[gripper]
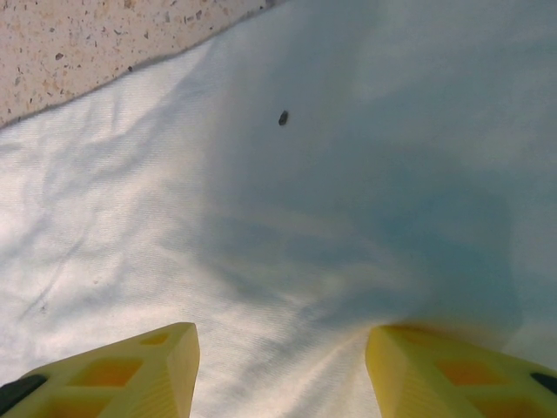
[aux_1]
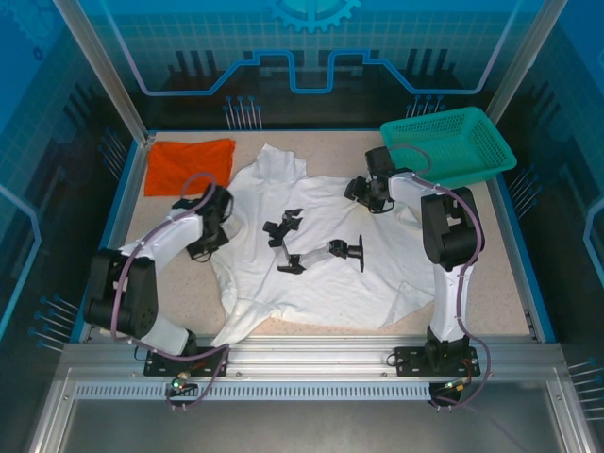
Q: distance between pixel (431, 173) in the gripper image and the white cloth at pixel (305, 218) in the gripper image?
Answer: About 34 mm.
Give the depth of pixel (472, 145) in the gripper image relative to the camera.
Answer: About 77 mm.
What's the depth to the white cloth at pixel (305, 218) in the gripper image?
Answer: About 96 mm.
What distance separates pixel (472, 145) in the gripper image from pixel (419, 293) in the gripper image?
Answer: About 38 mm.
